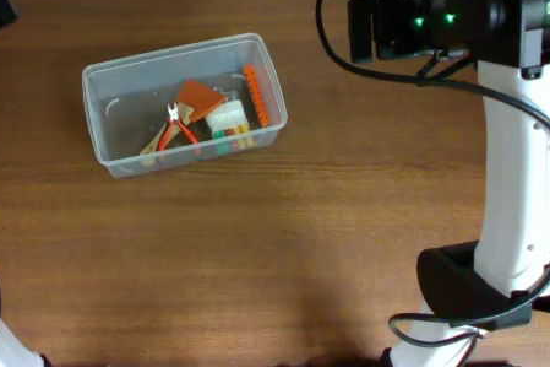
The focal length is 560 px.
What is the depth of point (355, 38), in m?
0.56
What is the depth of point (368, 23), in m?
0.56
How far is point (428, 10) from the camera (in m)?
0.49
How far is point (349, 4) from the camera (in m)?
0.56
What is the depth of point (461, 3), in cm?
39.7
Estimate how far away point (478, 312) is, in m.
0.44
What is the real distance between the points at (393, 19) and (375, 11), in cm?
1.9
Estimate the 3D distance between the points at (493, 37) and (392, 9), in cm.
16.2
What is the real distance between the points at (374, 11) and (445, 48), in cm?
8.4
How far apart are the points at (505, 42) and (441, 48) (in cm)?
12.6
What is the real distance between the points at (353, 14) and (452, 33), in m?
0.12
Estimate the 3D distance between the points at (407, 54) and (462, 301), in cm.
23.2
